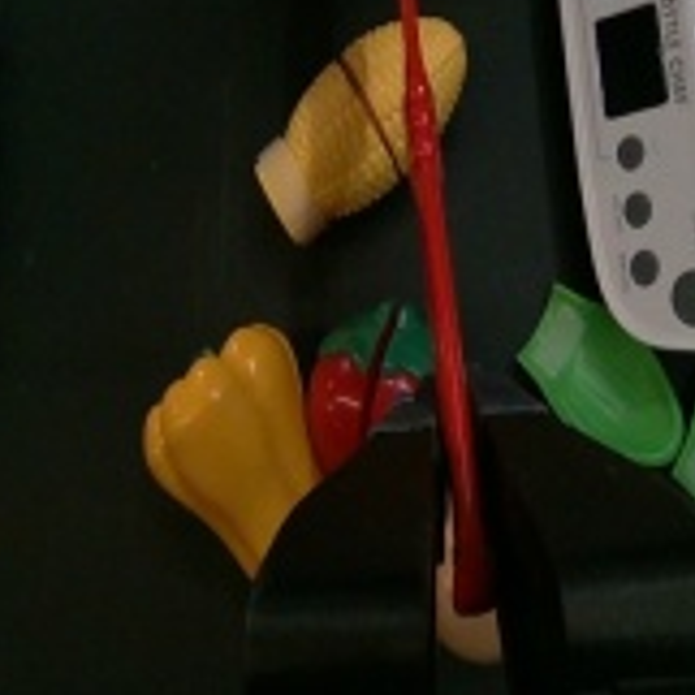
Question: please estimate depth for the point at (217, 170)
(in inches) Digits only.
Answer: 10.7

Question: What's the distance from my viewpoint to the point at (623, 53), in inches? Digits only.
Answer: 8.8

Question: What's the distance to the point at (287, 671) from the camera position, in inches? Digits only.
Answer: 2.9

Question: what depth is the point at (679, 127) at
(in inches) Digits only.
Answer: 8.3

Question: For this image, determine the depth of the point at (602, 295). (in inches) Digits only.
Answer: 9.3

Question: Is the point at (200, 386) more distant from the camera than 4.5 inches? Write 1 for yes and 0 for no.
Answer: 1

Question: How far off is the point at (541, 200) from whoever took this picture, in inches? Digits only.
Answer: 9.7

